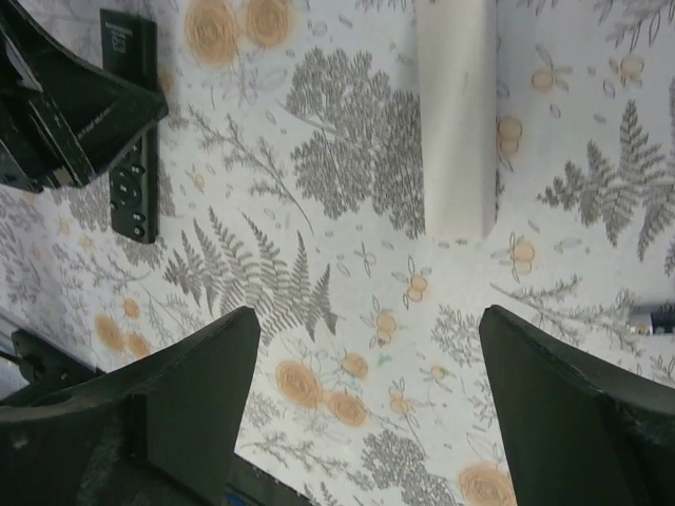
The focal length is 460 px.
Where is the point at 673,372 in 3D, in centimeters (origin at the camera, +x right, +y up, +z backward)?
(16.0, -5.7, -20.3)

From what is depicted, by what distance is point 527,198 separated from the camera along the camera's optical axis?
210 mm

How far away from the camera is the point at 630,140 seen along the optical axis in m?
0.18

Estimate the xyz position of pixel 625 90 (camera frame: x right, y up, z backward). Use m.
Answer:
(0.117, 0.066, -0.177)

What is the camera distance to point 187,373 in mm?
96

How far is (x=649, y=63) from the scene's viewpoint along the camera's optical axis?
0.557ft

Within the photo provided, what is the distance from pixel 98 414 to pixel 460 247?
198 mm

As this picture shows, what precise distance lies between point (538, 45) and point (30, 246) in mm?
475

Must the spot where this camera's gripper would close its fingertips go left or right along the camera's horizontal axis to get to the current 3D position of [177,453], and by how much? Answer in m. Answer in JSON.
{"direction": "left", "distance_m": 0.042}

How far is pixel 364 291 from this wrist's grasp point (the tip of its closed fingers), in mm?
129

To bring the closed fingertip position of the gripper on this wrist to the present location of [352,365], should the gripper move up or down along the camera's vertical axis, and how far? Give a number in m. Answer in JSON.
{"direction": "down", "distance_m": 0.055}

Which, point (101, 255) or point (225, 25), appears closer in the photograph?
point (225, 25)

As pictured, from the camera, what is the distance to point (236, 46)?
0.865ft

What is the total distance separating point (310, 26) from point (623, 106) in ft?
0.51

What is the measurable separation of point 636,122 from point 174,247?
0.998 ft

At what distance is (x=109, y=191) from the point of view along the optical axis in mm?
368

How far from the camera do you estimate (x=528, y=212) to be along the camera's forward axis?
21.2cm

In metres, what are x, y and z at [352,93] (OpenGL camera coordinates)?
(0.008, 0.083, -0.237)

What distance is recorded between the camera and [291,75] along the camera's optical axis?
0.827ft

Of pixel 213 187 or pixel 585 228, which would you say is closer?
pixel 585 228

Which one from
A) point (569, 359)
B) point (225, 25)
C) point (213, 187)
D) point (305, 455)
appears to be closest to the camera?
point (569, 359)

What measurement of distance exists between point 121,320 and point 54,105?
0.25m

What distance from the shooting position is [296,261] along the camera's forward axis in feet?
0.97

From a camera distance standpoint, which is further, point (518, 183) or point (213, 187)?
point (213, 187)

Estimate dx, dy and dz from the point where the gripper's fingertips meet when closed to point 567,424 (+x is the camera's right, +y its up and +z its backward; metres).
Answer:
(0.032, -0.012, 0.069)

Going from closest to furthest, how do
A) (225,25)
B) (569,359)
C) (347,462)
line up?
(569,359)
(225,25)
(347,462)

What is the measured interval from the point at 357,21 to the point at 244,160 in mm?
110
